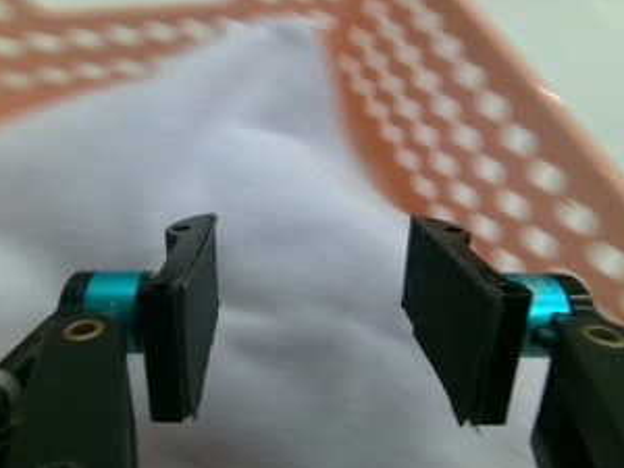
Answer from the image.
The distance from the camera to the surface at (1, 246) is 15.8 cm.
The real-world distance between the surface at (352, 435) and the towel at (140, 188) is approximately 12.5 cm.
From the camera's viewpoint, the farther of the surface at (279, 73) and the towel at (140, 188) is the surface at (279, 73).
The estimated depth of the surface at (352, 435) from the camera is 16.2 cm.
